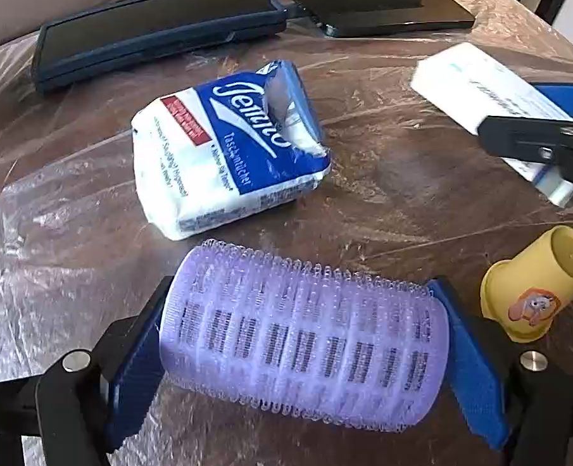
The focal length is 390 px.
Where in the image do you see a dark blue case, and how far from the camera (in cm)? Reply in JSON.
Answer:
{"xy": [156, 32], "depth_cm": 18.3}

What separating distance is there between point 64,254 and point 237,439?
0.303 feet

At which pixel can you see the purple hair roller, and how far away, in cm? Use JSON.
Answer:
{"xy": [302, 342], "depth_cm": 8.0}

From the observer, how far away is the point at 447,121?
18.9 centimetres

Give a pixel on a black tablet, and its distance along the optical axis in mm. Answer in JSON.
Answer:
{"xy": [382, 7], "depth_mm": 238}

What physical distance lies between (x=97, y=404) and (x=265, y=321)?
0.040 metres

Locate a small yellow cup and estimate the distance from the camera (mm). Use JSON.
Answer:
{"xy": [537, 282], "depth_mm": 108}

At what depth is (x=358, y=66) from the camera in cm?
20.4

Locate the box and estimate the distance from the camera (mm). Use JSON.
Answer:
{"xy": [470, 83], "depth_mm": 156}

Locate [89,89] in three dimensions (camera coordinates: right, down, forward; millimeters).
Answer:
(-106, -73, 178)

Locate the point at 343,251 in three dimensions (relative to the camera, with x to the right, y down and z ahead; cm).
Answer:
(2.1, 0.7, 14.6)

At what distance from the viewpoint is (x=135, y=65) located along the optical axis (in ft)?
0.622

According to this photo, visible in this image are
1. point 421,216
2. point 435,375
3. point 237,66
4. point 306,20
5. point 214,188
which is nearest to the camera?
point 435,375

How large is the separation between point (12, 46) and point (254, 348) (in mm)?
266

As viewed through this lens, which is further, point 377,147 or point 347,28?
point 347,28

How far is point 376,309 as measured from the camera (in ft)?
0.280

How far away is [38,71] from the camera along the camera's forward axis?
0.535 ft

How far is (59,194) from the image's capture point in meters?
0.146

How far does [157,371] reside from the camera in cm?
8.7

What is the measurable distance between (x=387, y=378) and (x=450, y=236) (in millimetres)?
94

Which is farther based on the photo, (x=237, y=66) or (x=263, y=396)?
(x=237, y=66)

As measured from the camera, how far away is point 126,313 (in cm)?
12.6
